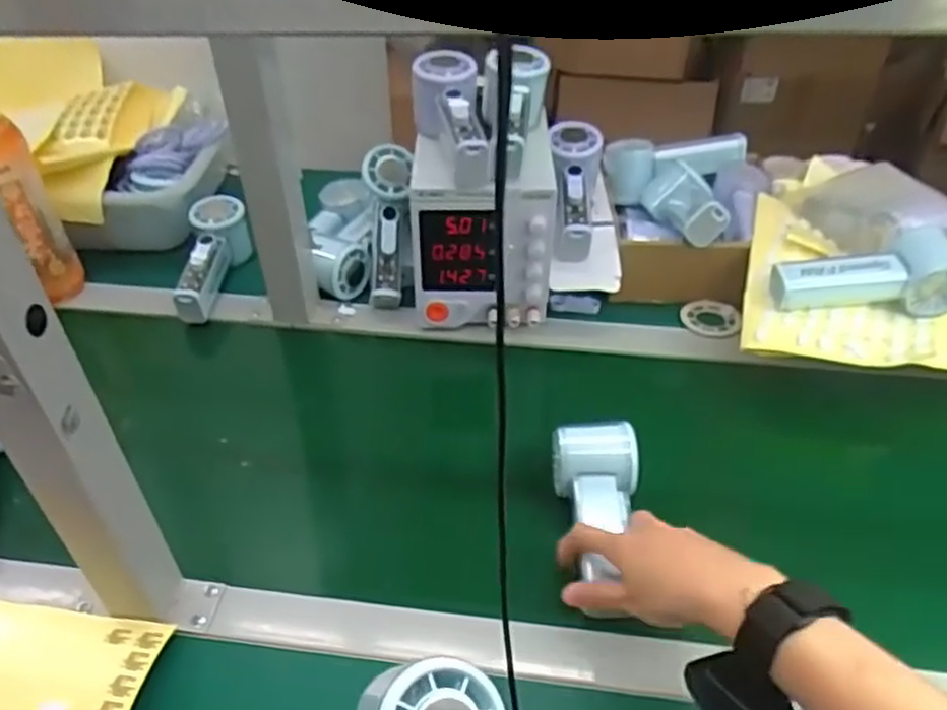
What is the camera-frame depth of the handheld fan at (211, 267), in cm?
78.2
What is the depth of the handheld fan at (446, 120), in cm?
65.2
